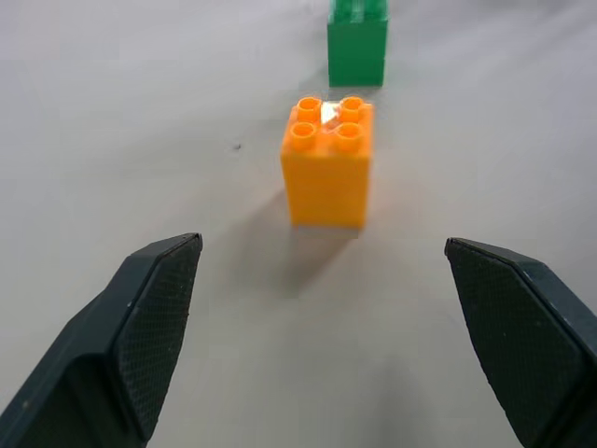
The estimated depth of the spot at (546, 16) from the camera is 25.8 cm.
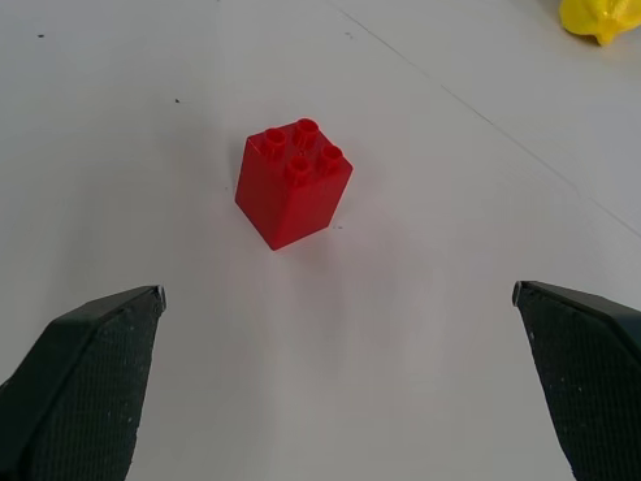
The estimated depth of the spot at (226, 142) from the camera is 26.1 cm.
